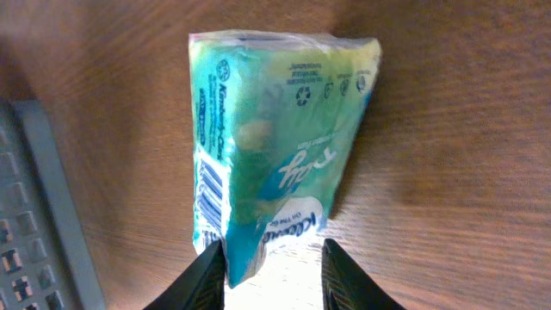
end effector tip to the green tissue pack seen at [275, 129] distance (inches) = 2
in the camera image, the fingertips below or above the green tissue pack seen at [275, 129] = below
